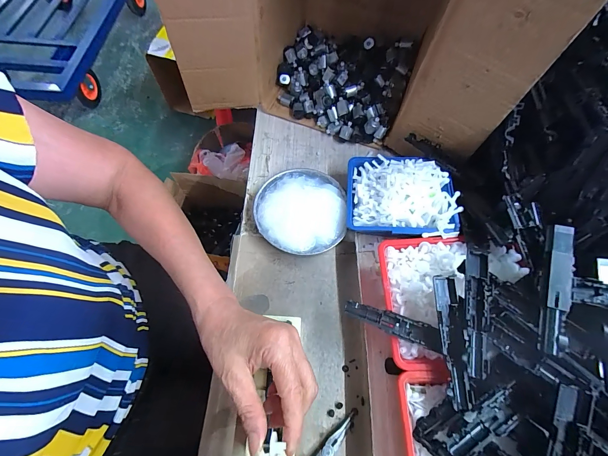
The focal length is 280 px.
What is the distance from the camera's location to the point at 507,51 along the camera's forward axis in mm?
285

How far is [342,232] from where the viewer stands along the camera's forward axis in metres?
0.38

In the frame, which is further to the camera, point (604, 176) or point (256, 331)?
point (604, 176)

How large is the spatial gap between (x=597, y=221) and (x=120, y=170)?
504 mm

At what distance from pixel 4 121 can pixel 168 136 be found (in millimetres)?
1291

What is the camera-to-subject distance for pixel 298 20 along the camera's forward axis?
1.710 feet

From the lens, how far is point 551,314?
24.8cm

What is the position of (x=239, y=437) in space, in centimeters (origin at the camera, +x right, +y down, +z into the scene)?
(-6.8, 22.3, 29.7)

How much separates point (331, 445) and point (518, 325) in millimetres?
222

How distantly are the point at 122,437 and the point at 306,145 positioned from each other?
1.530 feet

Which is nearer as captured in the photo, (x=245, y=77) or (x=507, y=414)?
(x=507, y=414)

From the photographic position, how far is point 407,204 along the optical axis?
1.201 feet

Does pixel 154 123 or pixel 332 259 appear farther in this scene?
pixel 154 123

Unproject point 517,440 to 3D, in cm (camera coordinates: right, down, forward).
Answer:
(19.4, 19.3, 25.2)

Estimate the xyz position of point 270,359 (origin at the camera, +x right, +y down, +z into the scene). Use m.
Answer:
(-0.026, 0.103, 0.217)

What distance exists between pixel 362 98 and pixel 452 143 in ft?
0.51

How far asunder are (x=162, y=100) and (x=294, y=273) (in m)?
1.41

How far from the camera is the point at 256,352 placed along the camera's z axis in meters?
0.22

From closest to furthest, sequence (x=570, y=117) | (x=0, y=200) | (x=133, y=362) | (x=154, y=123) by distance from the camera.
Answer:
(x=0, y=200) < (x=570, y=117) < (x=133, y=362) < (x=154, y=123)

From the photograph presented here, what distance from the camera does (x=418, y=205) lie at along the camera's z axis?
0.36 meters

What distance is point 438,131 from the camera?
0.39 metres

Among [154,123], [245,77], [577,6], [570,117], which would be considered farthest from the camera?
[154,123]

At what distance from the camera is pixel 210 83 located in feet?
1.44
